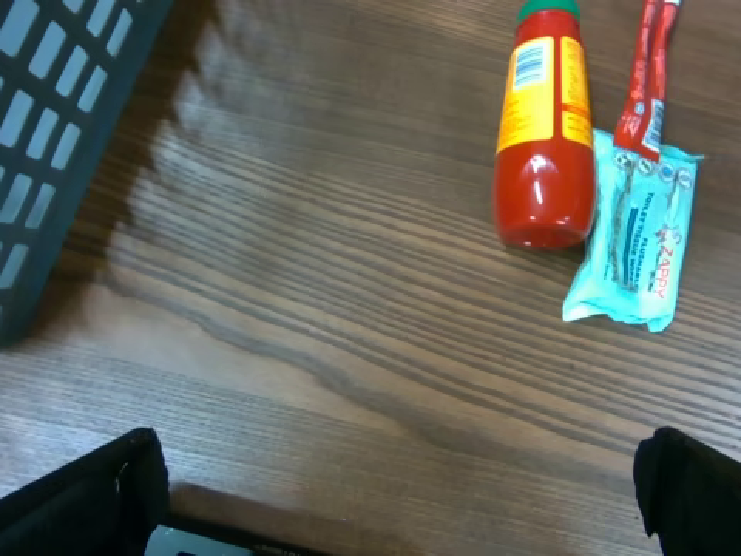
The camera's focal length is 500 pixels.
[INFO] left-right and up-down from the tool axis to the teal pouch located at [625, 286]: 13.5cm right and 6.7cm down
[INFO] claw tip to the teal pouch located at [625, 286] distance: 25.5cm
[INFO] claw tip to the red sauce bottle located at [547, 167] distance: 22.6cm
